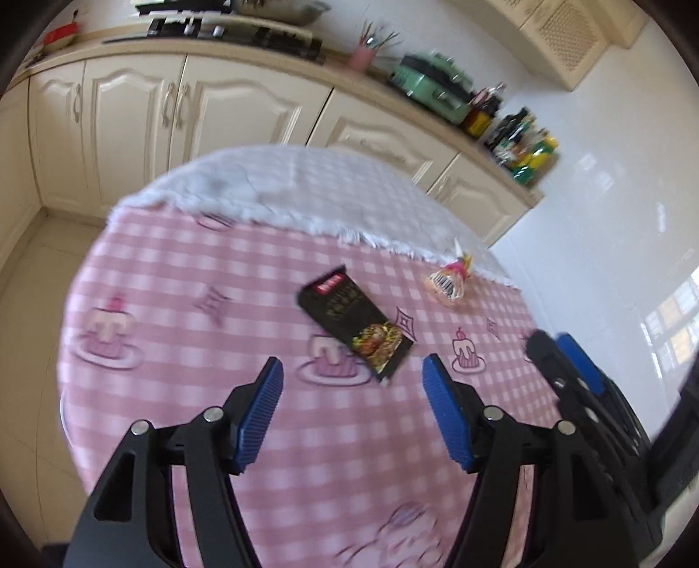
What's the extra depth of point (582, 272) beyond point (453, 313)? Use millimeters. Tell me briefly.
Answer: Depth difference is 336 mm.
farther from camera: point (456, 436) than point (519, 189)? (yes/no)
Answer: no
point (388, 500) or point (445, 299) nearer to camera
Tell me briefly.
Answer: Point (388, 500) is closest.
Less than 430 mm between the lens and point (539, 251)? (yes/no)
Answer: no
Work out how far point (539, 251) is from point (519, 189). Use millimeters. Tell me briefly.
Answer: Just about 232 mm.
